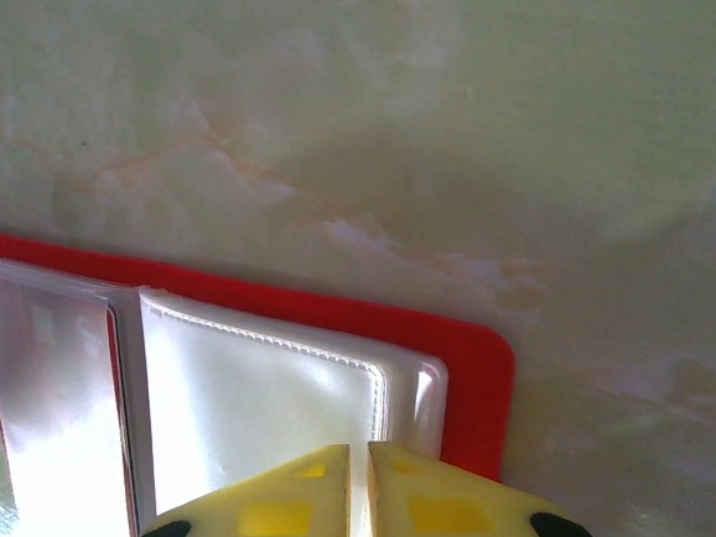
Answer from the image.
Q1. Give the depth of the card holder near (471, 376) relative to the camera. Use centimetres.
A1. 8.6 centimeters

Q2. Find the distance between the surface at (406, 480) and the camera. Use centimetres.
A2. 7.3 centimeters

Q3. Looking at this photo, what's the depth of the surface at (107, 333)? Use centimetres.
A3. 11.6 centimeters

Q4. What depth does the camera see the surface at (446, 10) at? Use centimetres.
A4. 7.7 centimeters

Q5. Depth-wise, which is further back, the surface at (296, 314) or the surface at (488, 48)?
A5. The surface at (296, 314)

